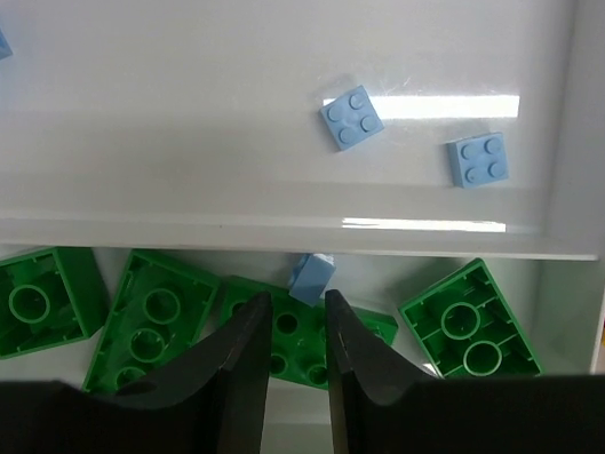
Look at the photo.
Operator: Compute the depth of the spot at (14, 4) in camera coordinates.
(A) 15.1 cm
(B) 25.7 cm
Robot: (A) 15.1 cm
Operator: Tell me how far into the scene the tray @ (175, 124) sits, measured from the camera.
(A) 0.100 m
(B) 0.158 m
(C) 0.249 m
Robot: (B) 0.158 m
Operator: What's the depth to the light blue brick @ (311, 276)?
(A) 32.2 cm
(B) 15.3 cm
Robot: (B) 15.3 cm
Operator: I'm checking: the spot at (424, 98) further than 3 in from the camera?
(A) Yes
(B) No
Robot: (A) Yes
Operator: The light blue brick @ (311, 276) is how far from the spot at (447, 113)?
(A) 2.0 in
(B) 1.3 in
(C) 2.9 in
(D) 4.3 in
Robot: (C) 2.9 in
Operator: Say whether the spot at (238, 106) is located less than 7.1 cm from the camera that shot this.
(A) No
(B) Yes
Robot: (A) No
